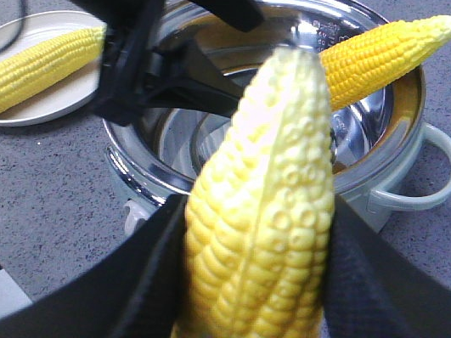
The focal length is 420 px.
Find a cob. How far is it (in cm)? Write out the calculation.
Position in the image: (17, 78)
Endpoints: (31, 46), (50, 85)
Size in the image = √((50 - 31)² + (85 - 46)²) = 43 px
Real size ≈ 4.7 cm
Depth = focal length × real size / size in the image = 420 × 4.7 / 43 = 45.9 cm
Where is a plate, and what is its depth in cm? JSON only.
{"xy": [72, 92], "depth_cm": 49.3}
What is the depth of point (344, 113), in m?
0.380
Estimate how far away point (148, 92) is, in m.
0.227
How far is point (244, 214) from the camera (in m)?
0.091
